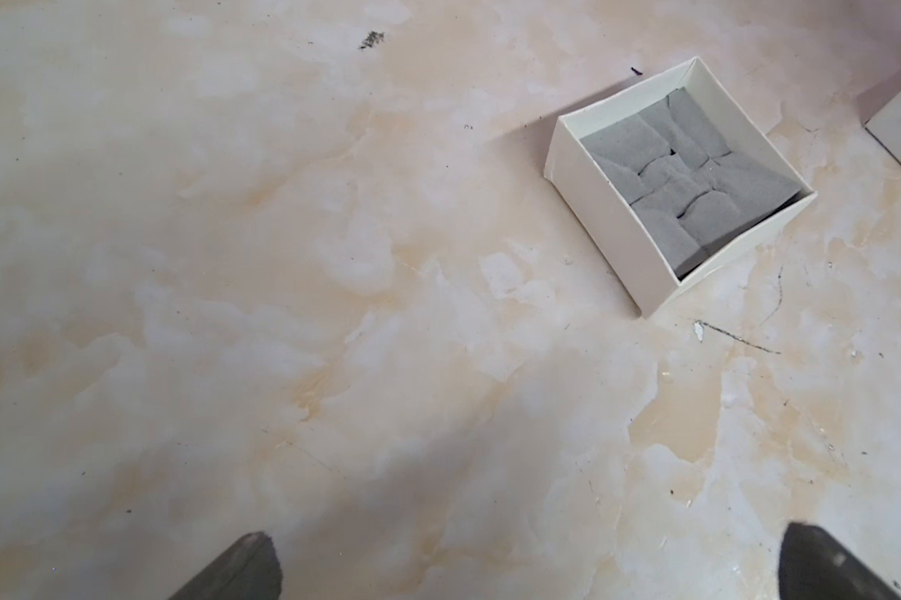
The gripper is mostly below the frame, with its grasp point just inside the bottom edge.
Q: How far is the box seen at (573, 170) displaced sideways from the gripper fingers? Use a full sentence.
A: The left/right displacement of the box seen at (573, 170) relative to the tool tip is 1.9 centimeters right.
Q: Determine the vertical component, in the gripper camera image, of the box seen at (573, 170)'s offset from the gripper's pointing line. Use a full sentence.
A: To line the gripper up with the box seen at (573, 170) in its own frame, it must move 2.7 centimeters up.
